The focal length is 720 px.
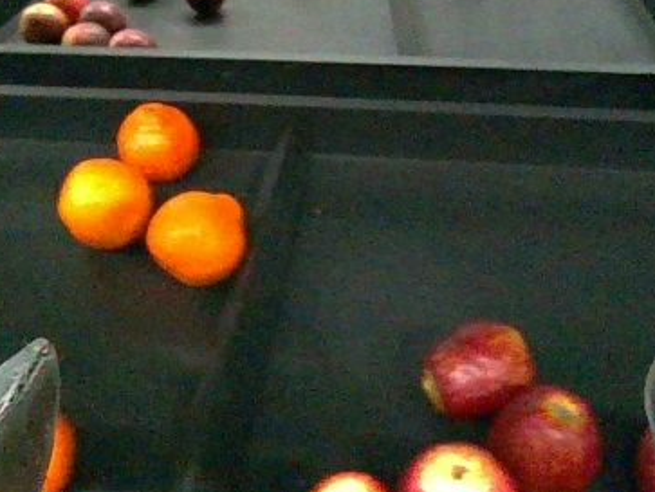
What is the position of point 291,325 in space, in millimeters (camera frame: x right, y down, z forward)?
(-35, 76, 693)

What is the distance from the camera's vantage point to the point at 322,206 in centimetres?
82.3

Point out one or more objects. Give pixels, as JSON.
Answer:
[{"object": "tray divider", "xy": [240, 366]}]

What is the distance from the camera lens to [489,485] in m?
0.492

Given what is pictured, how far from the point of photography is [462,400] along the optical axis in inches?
22.90

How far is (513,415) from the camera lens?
0.548 meters

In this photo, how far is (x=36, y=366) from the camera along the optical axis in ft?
0.296

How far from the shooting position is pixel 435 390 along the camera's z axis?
1.955 ft

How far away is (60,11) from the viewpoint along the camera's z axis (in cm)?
99.6

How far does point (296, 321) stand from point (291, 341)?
0.026m

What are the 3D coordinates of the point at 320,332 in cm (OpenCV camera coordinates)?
(-0.8, 8.2, 68.8)

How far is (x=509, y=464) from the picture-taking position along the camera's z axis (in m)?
0.531

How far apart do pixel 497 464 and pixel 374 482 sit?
0.292 feet
